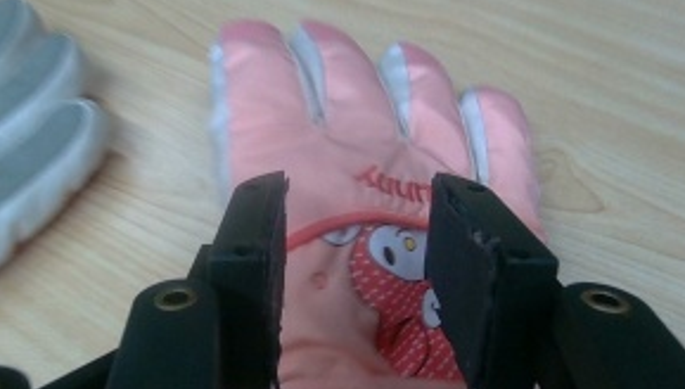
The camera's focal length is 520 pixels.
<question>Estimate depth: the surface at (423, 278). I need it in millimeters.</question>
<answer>It's roughly 134 millimeters from the lens.</answer>
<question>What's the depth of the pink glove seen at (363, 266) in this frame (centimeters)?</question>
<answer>About 13 centimeters from the camera.</answer>
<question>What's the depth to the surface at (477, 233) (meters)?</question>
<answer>Depth: 0.08 meters.</answer>
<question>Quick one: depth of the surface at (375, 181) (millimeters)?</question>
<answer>About 141 millimeters from the camera.</answer>
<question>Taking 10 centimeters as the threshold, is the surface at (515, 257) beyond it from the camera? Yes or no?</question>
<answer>No</answer>
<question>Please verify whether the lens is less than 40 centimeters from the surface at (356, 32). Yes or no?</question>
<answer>Yes</answer>
